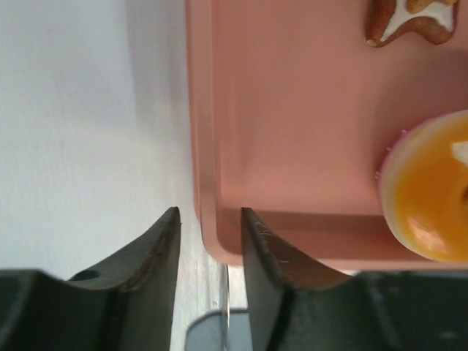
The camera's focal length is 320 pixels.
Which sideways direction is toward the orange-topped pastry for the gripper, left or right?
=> right
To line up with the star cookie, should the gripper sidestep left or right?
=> right
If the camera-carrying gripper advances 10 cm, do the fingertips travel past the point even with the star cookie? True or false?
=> true
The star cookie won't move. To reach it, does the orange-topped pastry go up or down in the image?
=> up
